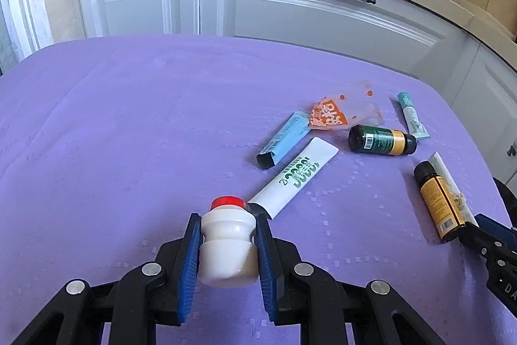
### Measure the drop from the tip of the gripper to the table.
The drop is 0.7 inches.

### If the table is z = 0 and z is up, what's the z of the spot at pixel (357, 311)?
It's 2.5 inches up.

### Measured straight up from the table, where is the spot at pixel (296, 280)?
It's 2.4 inches up.

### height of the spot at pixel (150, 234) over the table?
It's 0.0 inches up.

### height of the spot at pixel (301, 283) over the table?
It's 2.4 inches up.

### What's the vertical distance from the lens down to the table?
It's 5.4 inches up.

